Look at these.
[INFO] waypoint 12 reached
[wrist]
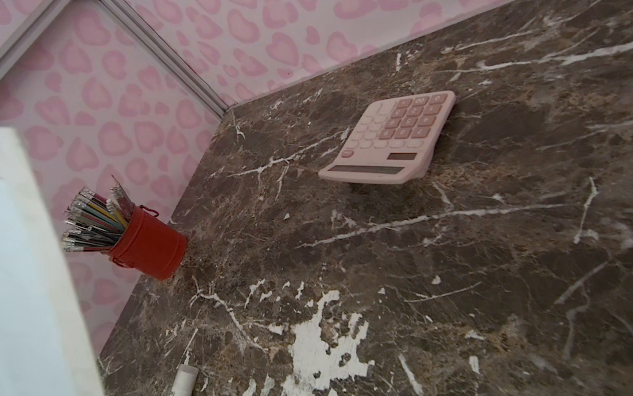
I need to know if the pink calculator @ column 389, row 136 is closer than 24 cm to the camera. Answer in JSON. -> {"result": false}
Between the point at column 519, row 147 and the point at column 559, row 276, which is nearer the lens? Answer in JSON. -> {"result": "point at column 559, row 276"}
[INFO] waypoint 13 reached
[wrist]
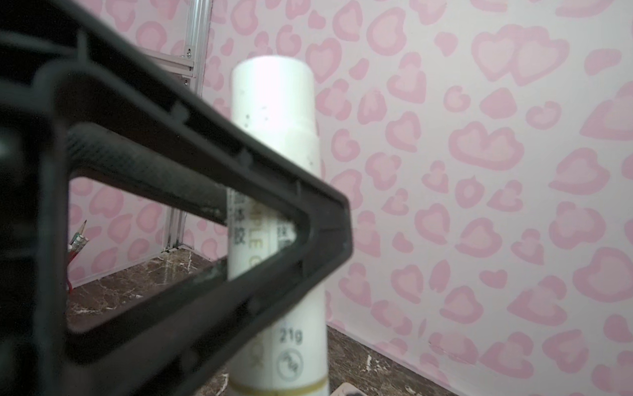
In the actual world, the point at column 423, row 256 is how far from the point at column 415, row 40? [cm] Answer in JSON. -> {"result_cm": 34}
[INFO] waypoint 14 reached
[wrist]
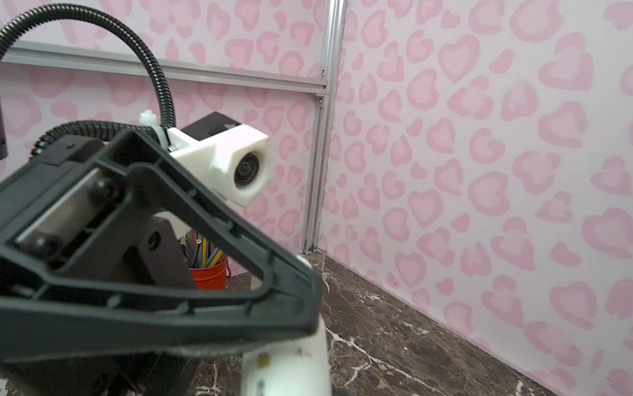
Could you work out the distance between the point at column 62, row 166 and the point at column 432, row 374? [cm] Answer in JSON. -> {"result_cm": 57}
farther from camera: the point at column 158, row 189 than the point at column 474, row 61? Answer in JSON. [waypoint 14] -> {"result": false}
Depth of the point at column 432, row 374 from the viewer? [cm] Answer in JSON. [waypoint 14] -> {"result_cm": 53}
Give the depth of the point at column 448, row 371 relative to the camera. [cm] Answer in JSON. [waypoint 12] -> {"result_cm": 27}
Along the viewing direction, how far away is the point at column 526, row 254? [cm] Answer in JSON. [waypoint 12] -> {"result_cm": 29}
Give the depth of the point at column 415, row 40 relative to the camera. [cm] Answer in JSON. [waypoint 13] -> {"result_cm": 58}
